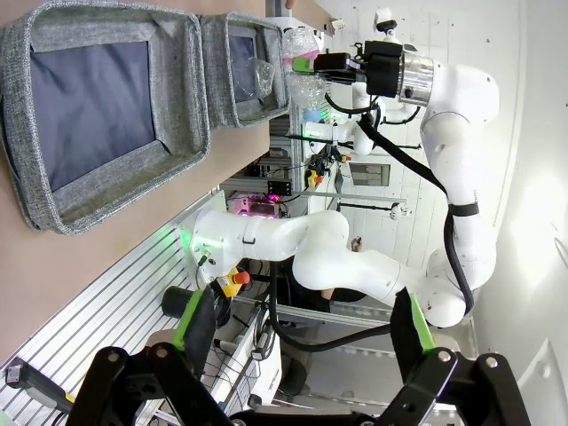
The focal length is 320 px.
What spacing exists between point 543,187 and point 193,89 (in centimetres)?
288.9

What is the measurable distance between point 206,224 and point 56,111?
1.873 feet

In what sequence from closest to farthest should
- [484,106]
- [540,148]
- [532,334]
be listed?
1. [484,106]
2. [532,334]
3. [540,148]

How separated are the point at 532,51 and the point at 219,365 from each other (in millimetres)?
3555

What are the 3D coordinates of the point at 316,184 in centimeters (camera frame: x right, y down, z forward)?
(18.8, -22.0, 206.0)

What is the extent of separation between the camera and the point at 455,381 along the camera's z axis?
0.086 metres

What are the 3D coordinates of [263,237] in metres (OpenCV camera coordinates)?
(-0.059, 0.047, 0.793)

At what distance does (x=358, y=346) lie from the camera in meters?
3.170

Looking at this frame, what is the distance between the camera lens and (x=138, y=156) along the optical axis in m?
0.426

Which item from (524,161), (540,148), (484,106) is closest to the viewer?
(484,106)

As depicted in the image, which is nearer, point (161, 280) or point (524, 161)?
point (161, 280)

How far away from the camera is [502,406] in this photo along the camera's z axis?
0.220 feet

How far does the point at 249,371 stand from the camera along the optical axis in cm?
102.0

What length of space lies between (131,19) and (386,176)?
2.554 m

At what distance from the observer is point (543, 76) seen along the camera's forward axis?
2.036 m

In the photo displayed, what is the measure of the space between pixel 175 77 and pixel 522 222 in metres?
3.214

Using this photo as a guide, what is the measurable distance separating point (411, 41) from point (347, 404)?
11.670ft

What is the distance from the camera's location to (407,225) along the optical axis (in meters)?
3.557

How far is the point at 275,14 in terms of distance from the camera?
4.904 ft

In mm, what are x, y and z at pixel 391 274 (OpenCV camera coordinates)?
(230, 124, 677)

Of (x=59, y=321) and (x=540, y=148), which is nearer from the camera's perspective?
(x=59, y=321)

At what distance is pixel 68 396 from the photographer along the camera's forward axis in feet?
1.372

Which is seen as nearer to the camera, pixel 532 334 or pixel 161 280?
pixel 161 280
